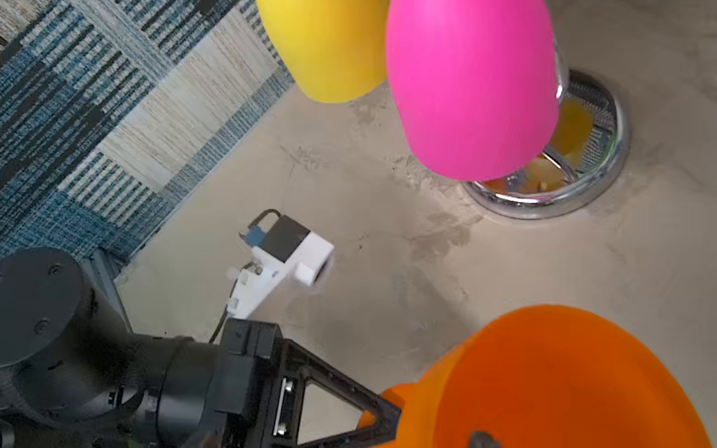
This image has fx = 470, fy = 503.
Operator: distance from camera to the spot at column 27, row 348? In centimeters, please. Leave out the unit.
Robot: 19.9
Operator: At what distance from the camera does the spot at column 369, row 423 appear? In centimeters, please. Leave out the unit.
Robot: 28.0
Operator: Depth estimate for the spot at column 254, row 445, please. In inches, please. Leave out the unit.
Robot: 9.9
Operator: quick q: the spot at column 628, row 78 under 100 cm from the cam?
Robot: Yes.
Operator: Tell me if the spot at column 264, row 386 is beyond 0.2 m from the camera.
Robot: Yes.
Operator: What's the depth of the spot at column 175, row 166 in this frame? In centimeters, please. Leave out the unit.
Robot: 68.1
